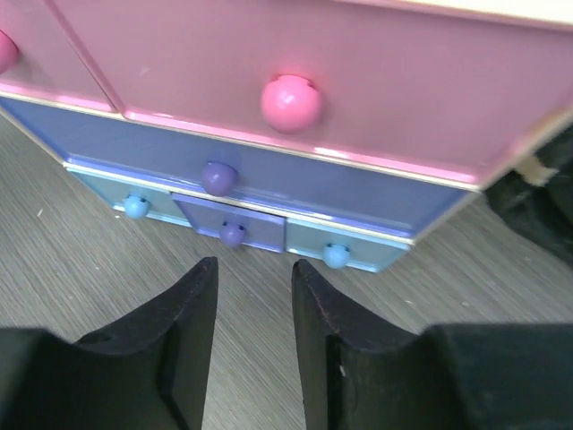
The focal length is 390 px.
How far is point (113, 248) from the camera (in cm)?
31.8
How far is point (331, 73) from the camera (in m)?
0.117
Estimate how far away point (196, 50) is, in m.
0.122
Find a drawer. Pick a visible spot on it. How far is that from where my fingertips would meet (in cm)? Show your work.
Where the fingertips would meet: at (252, 267), depth ≈ 14.9 cm
Drawer: at (240, 226), depth ≈ 26.8 cm
Ahead = object depth - fingertip depth = 26.8 - 14.9 = 11.9 cm
Right of the fingertips ≈ -1.1 cm
Down from the fingertips ≈ -1.4 cm
Straight-line distance = sqrt(ahead^2 + right^2 + down^2) = sqrt(11.9^2 + (-1.1)^2 + (-1.4)^2) = 12.0 cm
